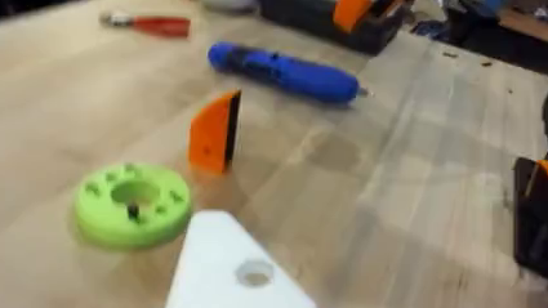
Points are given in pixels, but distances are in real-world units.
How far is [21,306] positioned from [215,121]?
20.8 cm

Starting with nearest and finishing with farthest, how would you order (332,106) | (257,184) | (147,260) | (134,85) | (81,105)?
1. (147,260)
2. (257,184)
3. (81,105)
4. (134,85)
5. (332,106)

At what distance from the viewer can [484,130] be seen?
67.5cm

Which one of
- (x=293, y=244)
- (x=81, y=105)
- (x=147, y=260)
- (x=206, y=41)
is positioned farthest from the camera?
(x=206, y=41)

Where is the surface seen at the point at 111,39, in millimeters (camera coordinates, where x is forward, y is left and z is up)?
(673, 224, 159)

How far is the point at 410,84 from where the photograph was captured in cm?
76.7

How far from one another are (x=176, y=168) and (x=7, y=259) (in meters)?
0.162

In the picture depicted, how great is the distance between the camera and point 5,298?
12.14 inches

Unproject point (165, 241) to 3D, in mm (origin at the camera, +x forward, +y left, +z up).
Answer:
(374, 84, -69)

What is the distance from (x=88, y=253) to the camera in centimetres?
35.0

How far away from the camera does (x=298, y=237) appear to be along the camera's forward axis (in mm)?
408

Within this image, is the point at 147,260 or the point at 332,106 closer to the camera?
the point at 147,260

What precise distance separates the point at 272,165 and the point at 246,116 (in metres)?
0.098

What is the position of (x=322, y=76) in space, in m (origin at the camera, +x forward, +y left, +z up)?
(0.605, -0.064, 0.100)

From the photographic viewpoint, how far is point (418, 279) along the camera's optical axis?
394mm

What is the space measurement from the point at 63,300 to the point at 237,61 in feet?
1.296

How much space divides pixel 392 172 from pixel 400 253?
13.4cm

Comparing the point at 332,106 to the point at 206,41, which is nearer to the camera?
the point at 332,106

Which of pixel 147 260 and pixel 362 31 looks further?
pixel 362 31

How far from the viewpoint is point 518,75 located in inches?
37.14

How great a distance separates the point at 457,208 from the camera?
0.495 m

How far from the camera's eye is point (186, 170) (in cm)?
45.6
